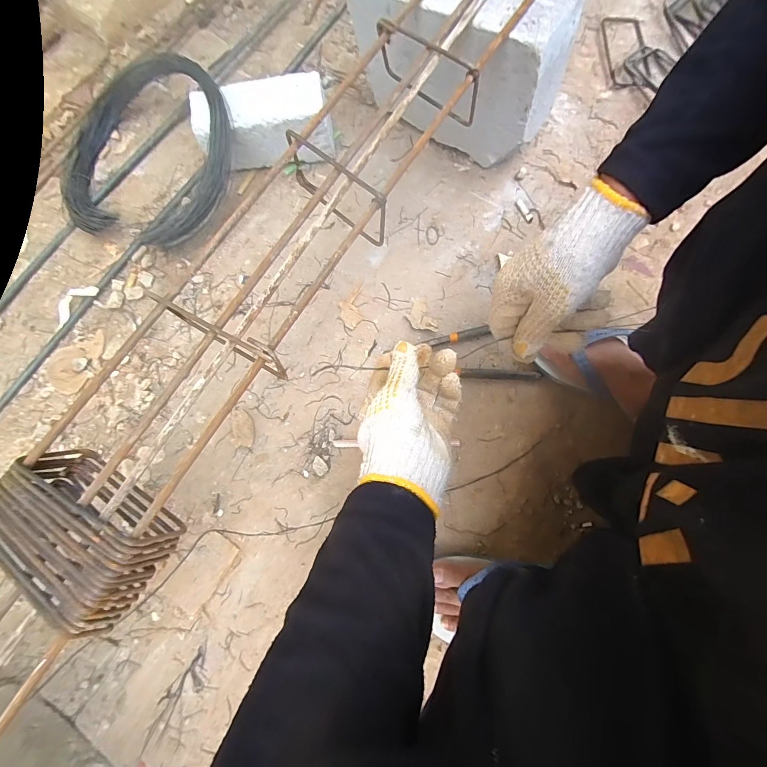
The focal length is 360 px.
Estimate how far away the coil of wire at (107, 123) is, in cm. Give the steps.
Opposite edges: (163, 52), (163, 249)
Actual span: about 31.2 cm
Span in pixels = 249 - 52 = 197 px
Distance from the camera = focal length * actual span / span in pixels = 360 * 31.2 / 197 = 57.0 cm
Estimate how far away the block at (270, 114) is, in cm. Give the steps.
Opposite edges: (195, 138), (329, 115)
Actual span: about 21.6 cm
Span in pixels = sqrt((329 - 195)^2 + (138 - 115)^2) = 136 px
Distance from the camera = focal length * actual span / span in pixels = 360 * 21.6 / 136 = 57.2 cm
